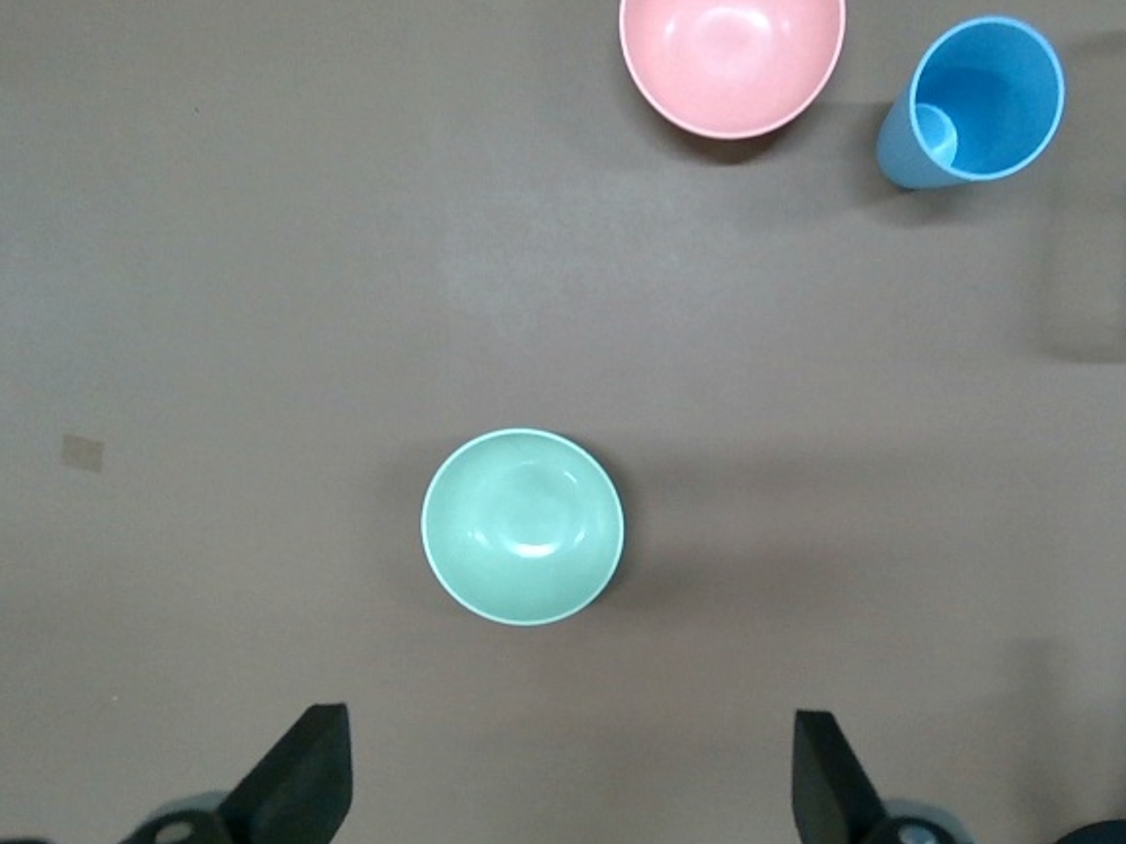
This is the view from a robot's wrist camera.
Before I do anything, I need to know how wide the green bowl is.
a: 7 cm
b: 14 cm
b
